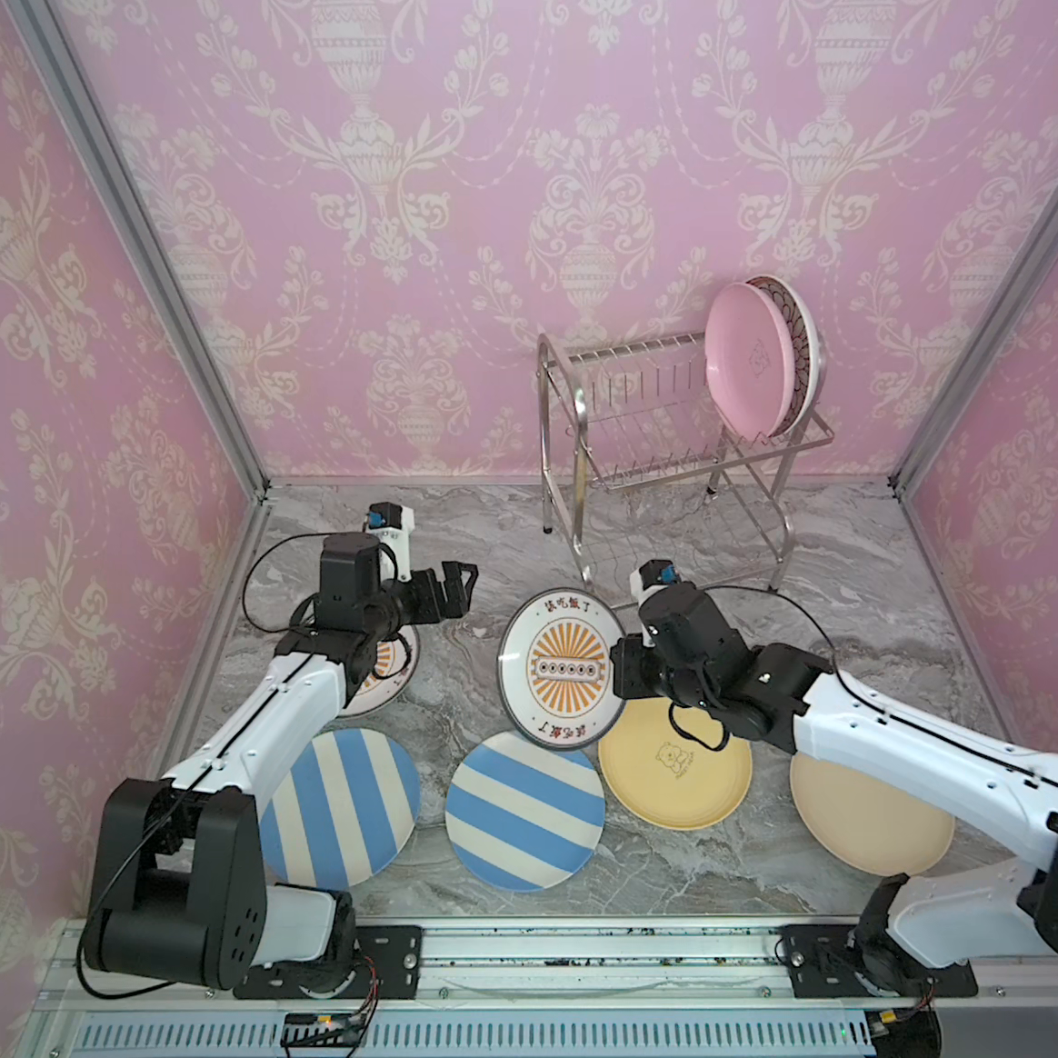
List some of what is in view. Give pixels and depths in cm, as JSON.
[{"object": "white floral plate, orange rim", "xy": [806, 336], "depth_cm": 76.7}, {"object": "pink plate with bear", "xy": [738, 344], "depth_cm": 88.9}]
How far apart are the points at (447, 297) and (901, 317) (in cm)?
68.0
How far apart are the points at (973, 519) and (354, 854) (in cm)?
104.5
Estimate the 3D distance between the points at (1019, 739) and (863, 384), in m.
0.586
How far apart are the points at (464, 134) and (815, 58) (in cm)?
41.1
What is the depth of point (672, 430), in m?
1.177
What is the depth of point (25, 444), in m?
0.731
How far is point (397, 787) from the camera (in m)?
0.882
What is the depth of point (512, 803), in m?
0.870
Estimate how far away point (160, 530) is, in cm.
98.5
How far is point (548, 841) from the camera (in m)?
0.837
